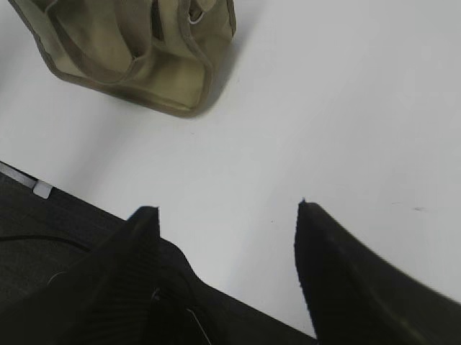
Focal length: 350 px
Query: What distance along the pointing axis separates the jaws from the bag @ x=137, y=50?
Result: 31.9 cm
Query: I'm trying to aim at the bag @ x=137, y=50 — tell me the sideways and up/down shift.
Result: left by 9.6 cm; up by 1.9 cm
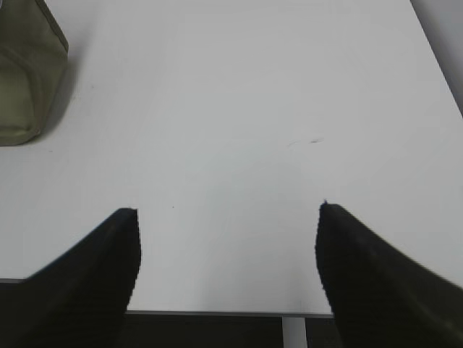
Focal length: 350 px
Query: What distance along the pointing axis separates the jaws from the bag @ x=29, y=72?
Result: 26.8 cm
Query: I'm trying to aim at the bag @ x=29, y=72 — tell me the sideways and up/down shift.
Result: left by 19.5 cm; up by 0.5 cm
